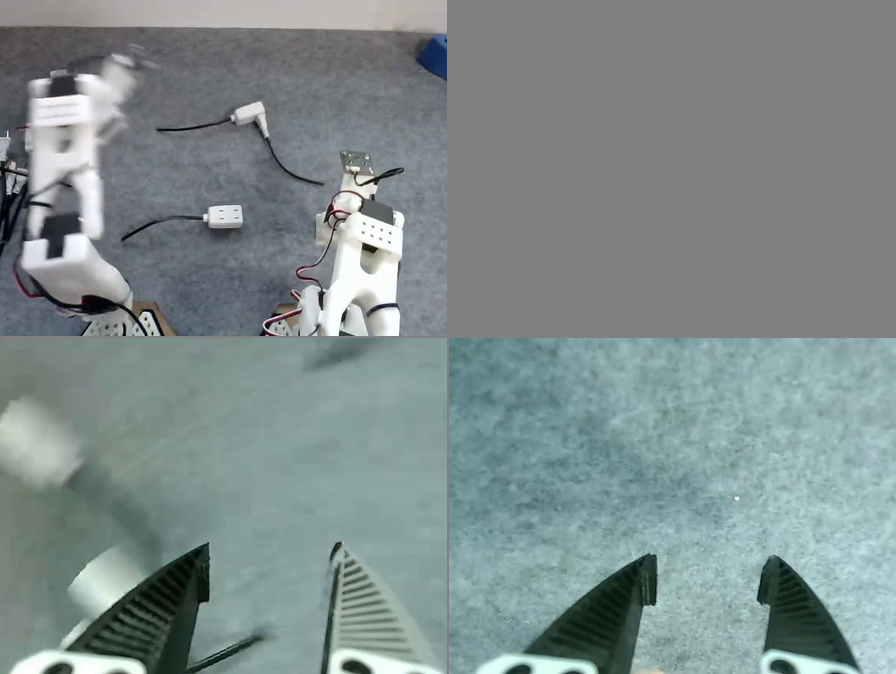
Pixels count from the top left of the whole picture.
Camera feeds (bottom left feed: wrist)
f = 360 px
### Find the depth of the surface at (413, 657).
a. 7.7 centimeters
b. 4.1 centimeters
a.

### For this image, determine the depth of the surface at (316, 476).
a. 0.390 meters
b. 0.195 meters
b.

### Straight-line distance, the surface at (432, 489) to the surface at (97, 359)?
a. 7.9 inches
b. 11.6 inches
a.

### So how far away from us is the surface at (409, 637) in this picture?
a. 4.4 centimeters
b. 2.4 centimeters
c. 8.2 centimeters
c.

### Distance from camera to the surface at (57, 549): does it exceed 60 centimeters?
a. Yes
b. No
b.

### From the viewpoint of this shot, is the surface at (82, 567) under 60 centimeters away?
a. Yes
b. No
a.

